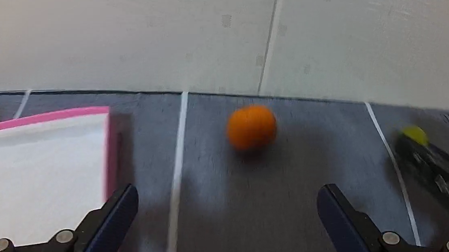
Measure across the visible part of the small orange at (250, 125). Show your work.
Real size: about 3.3 cm
Edges: (246, 106), (256, 150)
Size in pixels = sqrt((256 - 246)^2 + (150 - 106)^2) = 45 px
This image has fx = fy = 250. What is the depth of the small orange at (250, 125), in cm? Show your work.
Depth = focal length * real size / size in pixels = 250 * 3.3 / 45 = 18.3 cm
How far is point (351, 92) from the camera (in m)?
0.24
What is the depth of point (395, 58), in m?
0.20
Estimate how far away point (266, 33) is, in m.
0.19
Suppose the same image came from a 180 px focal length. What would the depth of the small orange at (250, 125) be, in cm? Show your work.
Depth = focal length * real size / size in pixels = 180 * 3.3 / 45 = 13.2 cm
